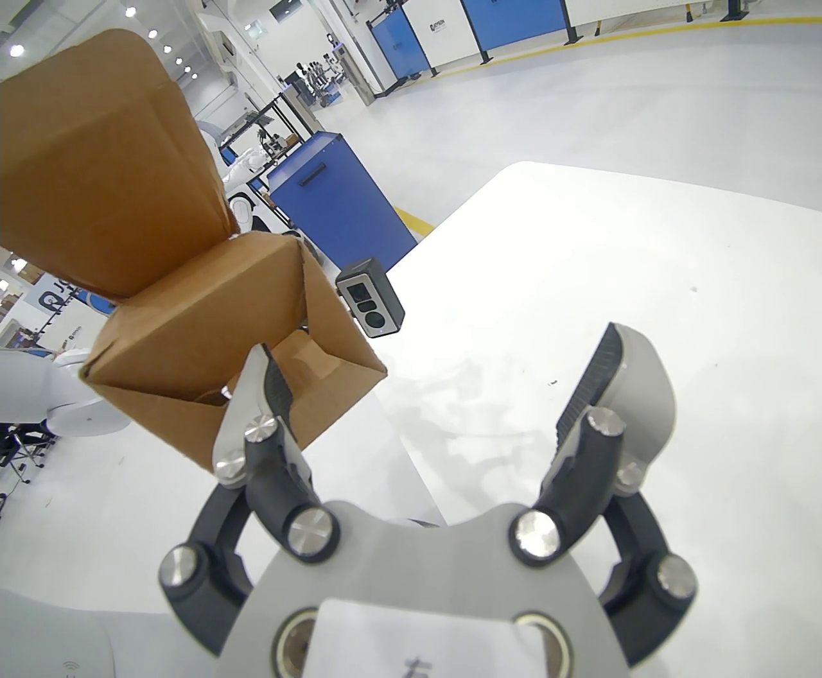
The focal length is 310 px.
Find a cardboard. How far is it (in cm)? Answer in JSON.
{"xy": [167, 352], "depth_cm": 10.6}
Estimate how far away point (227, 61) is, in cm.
480.9
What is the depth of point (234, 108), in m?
4.98
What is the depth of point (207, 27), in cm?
442.1
